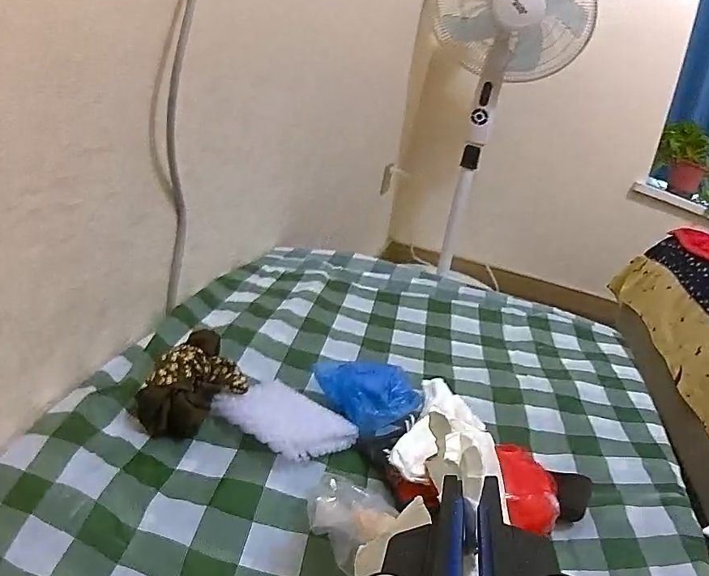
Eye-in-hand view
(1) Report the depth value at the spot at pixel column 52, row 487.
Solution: Approx. 229 mm
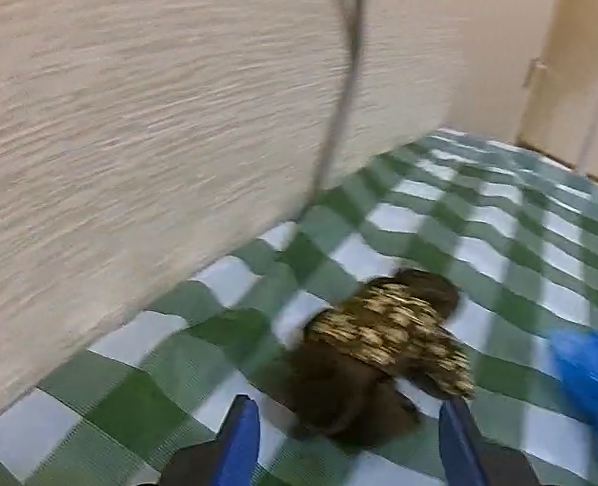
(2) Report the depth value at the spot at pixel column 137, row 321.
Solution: Approx. 188 mm
